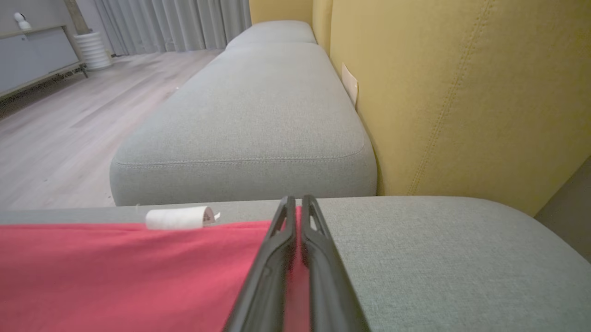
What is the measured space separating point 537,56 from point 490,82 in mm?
51

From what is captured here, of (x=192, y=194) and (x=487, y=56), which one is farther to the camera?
(x=192, y=194)

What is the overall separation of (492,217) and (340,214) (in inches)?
7.36

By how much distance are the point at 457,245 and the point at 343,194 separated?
0.231 m

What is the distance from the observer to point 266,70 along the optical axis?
0.752 metres

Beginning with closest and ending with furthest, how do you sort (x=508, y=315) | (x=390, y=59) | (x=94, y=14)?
(x=508, y=315)
(x=390, y=59)
(x=94, y=14)

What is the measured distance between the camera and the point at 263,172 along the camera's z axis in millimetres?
425

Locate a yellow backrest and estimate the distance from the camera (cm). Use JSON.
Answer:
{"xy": [461, 92], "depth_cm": 28.5}

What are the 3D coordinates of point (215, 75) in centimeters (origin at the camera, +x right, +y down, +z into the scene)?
(-26.4, -35.9, 74.3)

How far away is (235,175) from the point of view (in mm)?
426

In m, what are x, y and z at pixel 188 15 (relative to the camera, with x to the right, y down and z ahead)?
(-1.373, -2.163, 2.843)

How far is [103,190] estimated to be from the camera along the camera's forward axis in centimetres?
89.0

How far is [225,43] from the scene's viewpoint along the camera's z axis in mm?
3067

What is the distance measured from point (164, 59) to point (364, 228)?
3383mm

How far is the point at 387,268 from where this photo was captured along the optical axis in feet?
0.680

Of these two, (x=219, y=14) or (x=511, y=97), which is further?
(x=219, y=14)

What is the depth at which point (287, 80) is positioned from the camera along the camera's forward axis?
2.194ft

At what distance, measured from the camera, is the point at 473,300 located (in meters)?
0.182
